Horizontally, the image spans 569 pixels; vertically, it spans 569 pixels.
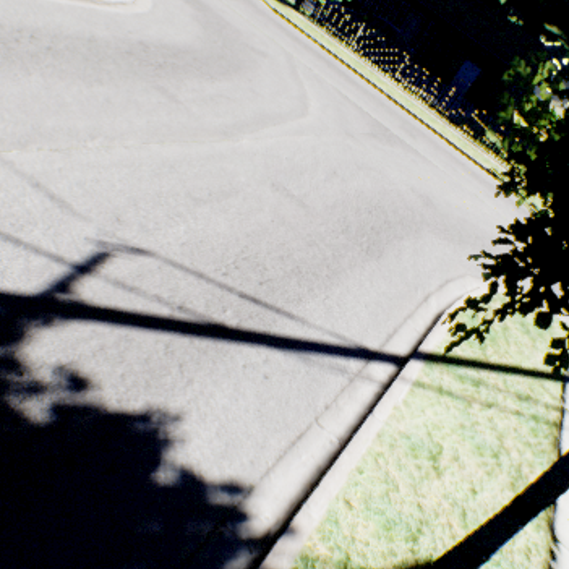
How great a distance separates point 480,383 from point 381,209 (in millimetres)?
4222

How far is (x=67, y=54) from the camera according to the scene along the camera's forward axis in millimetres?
8064

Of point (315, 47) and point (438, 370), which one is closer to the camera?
point (438, 370)

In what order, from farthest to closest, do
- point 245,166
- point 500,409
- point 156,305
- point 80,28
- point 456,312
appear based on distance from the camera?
point 80,28 → point 245,166 → point 500,409 → point 156,305 → point 456,312

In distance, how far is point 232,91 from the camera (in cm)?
1045

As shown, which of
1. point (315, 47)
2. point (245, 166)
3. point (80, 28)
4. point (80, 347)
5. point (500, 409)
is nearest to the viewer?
point (80, 347)

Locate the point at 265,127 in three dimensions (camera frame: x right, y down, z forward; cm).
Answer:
(-30, -298, 982)

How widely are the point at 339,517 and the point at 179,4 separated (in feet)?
44.3

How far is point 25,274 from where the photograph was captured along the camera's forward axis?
178 inches

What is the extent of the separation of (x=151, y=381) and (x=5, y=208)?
2.13 metres

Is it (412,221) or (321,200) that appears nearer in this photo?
(321,200)

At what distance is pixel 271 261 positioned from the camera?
6.39 meters

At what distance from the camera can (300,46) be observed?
17.9m

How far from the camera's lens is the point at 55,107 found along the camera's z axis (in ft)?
22.1

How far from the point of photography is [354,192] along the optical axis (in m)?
9.54

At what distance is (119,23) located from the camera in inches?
402

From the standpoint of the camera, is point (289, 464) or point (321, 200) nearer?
point (289, 464)

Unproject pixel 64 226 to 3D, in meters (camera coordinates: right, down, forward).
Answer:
(-1.98, -0.56, 5.16)

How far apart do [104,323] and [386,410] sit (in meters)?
2.69

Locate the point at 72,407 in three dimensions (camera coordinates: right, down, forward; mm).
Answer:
(-1394, 822, 3818)

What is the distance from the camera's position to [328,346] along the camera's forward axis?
5.66 meters

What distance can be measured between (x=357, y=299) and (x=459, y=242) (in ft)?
15.3

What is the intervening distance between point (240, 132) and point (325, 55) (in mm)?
11740
